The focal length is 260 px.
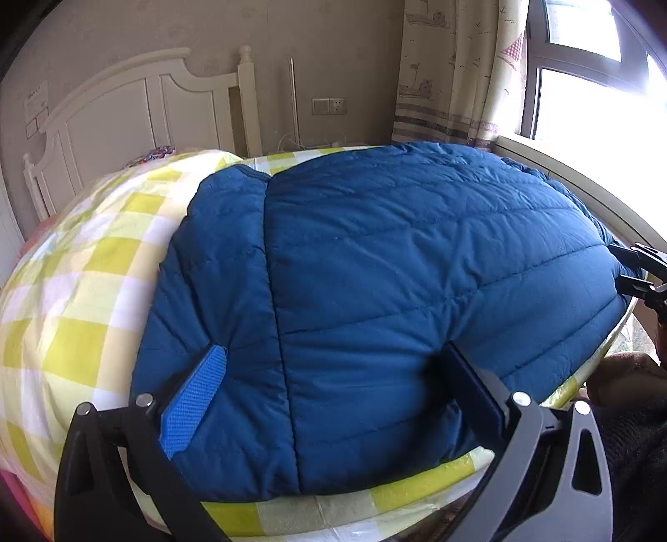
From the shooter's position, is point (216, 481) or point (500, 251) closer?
point (216, 481)

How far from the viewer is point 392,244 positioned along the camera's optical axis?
0.130 meters

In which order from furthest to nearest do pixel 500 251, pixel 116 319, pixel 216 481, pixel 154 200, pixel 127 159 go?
1. pixel 127 159
2. pixel 154 200
3. pixel 116 319
4. pixel 500 251
5. pixel 216 481

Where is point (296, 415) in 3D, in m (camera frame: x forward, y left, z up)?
(0.088, 0.014, -0.054)

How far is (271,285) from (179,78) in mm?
1305

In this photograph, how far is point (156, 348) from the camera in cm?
9.8

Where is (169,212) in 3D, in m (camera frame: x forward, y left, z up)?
(0.282, 0.213, 0.082)

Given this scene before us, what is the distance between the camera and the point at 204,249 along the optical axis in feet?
0.439

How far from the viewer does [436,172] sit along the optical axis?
7.43 inches

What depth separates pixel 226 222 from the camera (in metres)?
0.148

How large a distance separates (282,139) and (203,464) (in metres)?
1.303

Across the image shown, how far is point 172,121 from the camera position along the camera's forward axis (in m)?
0.889

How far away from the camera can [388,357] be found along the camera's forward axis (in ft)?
0.329

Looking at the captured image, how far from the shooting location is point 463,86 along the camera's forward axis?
64.4cm

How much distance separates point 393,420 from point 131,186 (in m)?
0.437

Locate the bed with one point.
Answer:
(84, 292)

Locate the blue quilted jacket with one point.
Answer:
(396, 292)

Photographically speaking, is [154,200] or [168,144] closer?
[154,200]

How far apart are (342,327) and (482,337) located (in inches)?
2.65

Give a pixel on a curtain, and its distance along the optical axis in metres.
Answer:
(455,71), 0.645 metres
